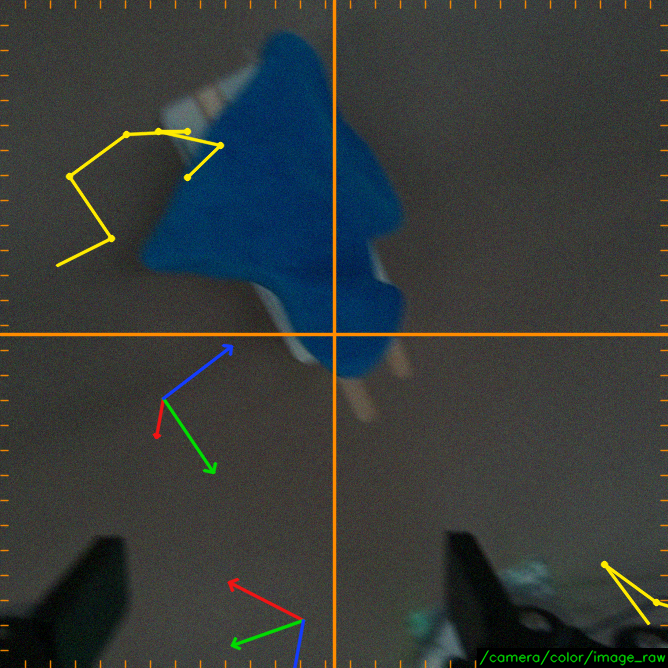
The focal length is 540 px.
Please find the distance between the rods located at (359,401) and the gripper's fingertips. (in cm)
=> 22.2
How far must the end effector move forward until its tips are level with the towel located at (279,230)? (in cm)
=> 15.0
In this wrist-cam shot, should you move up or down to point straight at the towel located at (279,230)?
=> up
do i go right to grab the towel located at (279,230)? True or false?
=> False
